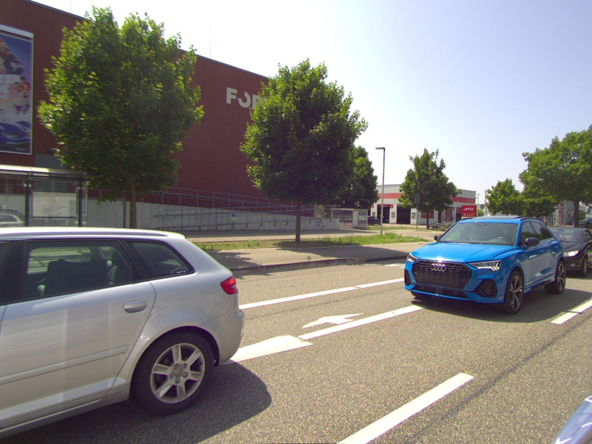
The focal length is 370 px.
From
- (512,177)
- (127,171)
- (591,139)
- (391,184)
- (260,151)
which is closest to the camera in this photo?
(127,171)

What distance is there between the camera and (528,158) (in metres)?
37.2

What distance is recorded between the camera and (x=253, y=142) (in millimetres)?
17201

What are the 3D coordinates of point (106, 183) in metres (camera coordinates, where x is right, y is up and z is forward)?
(-7.28, 1.41, 14.21)

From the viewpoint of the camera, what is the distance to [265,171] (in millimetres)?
18356

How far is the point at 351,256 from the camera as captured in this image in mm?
13350

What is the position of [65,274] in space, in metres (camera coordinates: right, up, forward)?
(-1.94, -0.42, 3.14)

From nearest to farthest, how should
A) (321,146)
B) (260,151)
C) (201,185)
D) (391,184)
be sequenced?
1. (321,146)
2. (260,151)
3. (201,185)
4. (391,184)

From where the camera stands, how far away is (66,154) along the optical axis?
11.0 meters

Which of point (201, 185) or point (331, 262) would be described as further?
point (201, 185)

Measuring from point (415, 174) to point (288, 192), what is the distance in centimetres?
2683

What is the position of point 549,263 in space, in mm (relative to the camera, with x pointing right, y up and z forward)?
(4926, -787, 7061)

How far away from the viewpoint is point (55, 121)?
37.7ft

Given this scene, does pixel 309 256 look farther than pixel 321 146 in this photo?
No

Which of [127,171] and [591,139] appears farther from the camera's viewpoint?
[591,139]

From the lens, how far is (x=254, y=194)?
29.7 m

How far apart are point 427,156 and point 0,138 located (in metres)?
37.4

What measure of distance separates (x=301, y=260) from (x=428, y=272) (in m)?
5.89

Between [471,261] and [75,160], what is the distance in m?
12.6

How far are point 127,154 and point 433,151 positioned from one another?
111ft

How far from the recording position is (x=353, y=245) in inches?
691

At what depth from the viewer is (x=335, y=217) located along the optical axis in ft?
114

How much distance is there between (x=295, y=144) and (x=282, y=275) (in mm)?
6846
